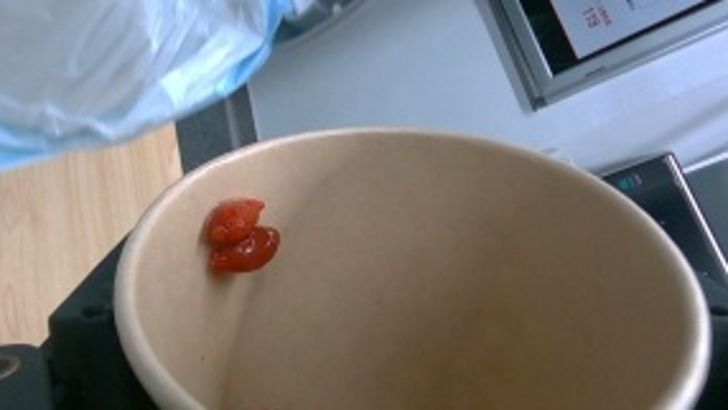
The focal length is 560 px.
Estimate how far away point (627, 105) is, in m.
1.311
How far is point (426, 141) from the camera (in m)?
0.109
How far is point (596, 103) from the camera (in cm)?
134.2
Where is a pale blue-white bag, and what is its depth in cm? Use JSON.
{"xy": [14, 34], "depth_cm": 16.2}
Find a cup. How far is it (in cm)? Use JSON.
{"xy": [464, 329], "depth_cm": 12.3}
